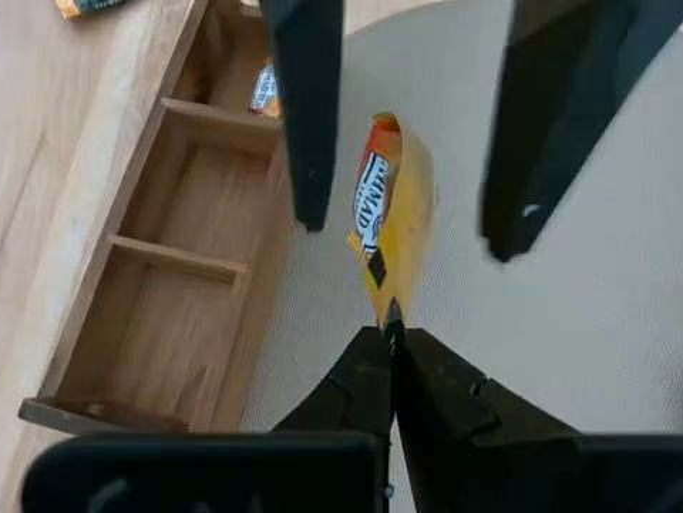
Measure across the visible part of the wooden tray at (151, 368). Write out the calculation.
Actual size ≈ 8.5 cm
Opposite edges: (114, 202), (277, 273)
Apparent size = √((277 − 114)² + (273 − 202)²) = 178 px
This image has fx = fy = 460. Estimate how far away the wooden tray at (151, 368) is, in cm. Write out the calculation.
Distance = focal length × actual size / apparent size = 460 × 8.5 / 178 = 22.0 cm
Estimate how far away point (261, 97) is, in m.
0.261
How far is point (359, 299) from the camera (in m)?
0.249
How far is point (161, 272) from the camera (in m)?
0.253
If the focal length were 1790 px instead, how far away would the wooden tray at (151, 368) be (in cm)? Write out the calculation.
Distance = focal length × actual size / apparent size = 1790 × 8.5 / 178 = 85.5 cm
